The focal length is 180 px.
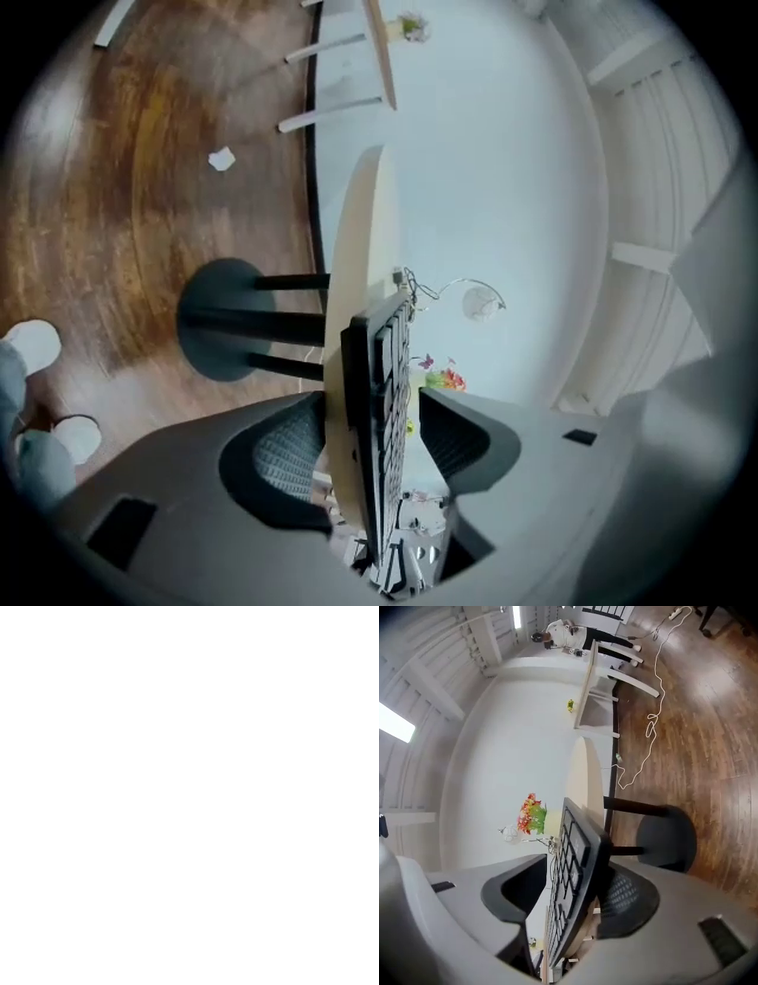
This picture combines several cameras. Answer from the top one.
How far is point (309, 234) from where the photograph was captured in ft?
4.824

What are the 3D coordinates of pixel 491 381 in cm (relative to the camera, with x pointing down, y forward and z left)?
(84.7, 152.8, -116.5)

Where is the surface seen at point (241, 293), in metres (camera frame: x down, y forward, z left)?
(-0.020, 0.733, 0.635)

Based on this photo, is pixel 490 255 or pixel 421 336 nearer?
pixel 490 255

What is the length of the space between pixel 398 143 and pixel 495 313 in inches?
52.62

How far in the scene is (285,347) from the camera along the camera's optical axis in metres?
1.092

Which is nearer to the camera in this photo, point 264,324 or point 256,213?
point 264,324

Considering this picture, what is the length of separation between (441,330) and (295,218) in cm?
150.2

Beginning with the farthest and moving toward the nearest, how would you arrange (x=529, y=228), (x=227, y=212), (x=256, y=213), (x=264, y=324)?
(x=529, y=228), (x=256, y=213), (x=227, y=212), (x=264, y=324)

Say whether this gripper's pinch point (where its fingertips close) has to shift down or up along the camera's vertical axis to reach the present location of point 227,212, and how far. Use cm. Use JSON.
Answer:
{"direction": "up", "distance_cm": 47.5}

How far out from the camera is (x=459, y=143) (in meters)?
0.978

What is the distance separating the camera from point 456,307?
1.371 m

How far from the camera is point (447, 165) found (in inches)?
41.69

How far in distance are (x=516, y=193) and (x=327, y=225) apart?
1.546 metres

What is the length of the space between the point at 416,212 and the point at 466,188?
40.8 cm

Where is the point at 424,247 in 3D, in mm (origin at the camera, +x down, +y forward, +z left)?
(-382, 1291, -367)

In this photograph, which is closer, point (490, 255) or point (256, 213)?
point (256, 213)

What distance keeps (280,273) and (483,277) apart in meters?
1.470

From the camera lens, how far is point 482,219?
1.125m

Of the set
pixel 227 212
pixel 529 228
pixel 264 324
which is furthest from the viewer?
pixel 529 228

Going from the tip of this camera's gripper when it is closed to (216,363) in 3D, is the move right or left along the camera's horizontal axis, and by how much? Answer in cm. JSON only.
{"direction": "left", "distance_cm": 67.2}

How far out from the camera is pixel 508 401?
156.1cm

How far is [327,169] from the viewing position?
1.318 meters

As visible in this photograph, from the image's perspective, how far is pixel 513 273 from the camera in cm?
118.5

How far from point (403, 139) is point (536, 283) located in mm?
1525

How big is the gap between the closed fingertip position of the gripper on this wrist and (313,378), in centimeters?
72.8

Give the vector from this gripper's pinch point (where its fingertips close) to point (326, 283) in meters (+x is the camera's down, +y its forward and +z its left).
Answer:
(-0.120, 0.665, 0.229)
